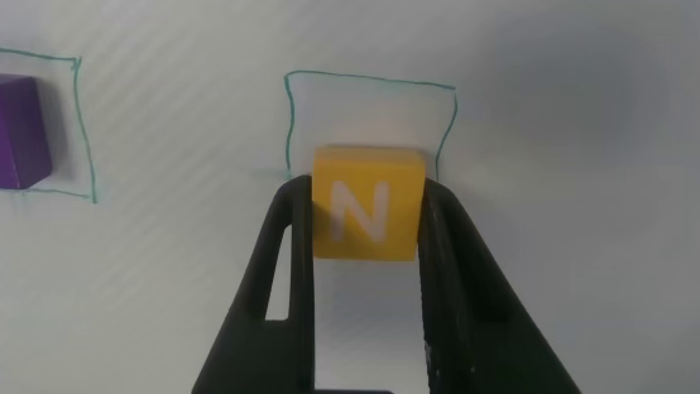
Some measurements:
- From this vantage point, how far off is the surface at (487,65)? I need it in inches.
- From where the picture was taken, the surface at (487,65) is about 4.7 inches away.
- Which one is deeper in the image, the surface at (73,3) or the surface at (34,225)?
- Between the surface at (73,3) and the surface at (34,225), the one that lies farther from the camera is the surface at (34,225).
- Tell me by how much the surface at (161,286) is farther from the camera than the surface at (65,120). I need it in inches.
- The extra depth of the surface at (161,286) over the surface at (65,120) is 1.0 inches.
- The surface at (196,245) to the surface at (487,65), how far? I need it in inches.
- Taking depth into account, the surface at (196,245) and the surface at (487,65) are 4.2 inches apart.
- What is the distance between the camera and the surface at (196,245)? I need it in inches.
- The distance between the camera and the surface at (196,245) comes out to 5.4 inches.
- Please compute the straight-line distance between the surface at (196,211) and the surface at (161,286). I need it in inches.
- Measured in 3D, the distance from the surface at (196,211) to the surface at (161,286) is 1.3 inches.
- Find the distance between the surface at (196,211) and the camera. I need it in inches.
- In this image, the depth of the surface at (196,211) is roughly 5.2 inches.
